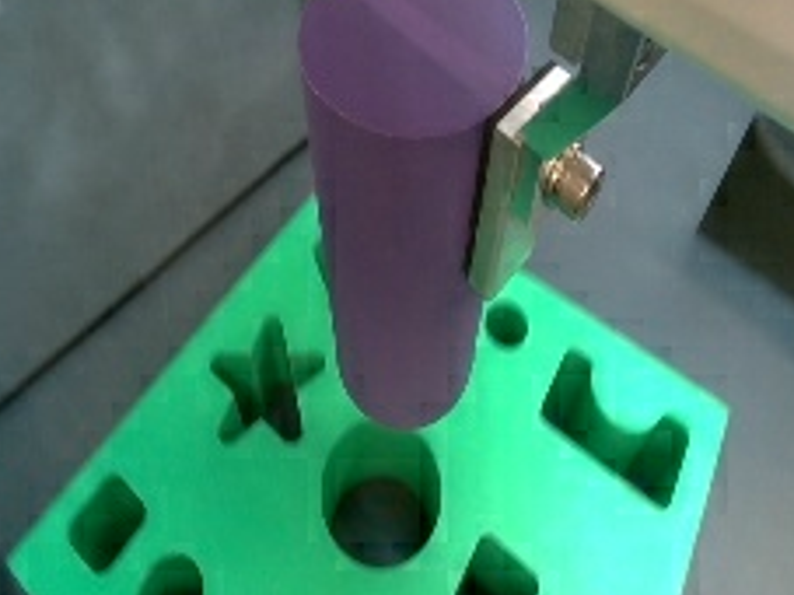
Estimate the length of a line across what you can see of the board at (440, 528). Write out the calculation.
True span ≈ 24.9 cm
Edge pixels: (109, 439), (680, 593)
Span in the image = √((680 - 109)² + (593 - 439)²) = 591 px
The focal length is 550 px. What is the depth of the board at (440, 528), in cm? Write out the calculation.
Depth = focal length · true span / span in the image = 550 · 24.9 / 591 = 23.2 cm
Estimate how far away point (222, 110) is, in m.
0.38
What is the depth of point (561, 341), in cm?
27.5
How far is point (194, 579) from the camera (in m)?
0.23
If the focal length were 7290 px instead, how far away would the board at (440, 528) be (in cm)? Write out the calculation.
Depth = focal length · true span / span in the image = 7290 · 24.9 / 591 = 307.1 cm
